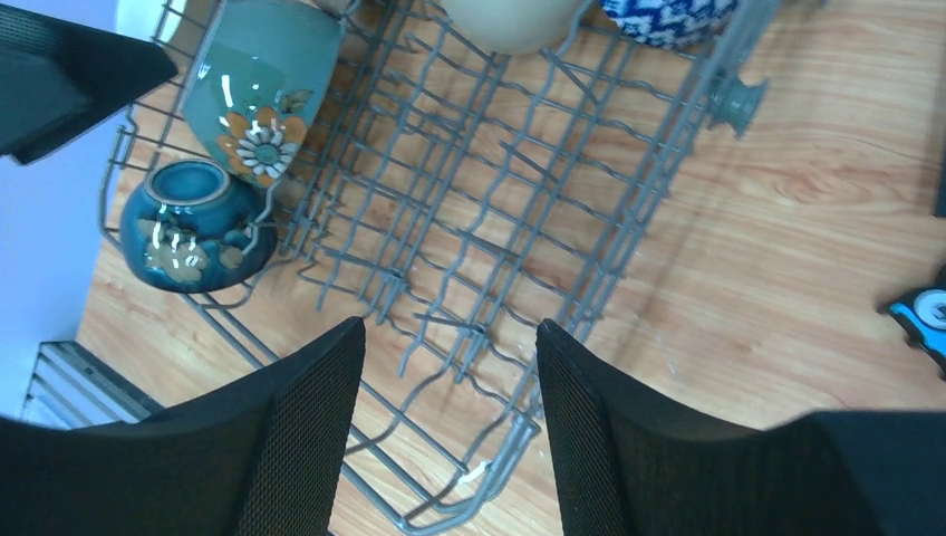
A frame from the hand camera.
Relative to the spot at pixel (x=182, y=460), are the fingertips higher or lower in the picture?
higher

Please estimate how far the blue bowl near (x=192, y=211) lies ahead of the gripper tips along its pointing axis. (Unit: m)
0.185m

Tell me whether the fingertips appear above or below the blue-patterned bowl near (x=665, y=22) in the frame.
below

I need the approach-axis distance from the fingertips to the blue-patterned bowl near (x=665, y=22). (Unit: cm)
19.2cm

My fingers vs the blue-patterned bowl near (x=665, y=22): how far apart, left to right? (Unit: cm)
right by 11.4cm

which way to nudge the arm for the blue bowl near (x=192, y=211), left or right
left

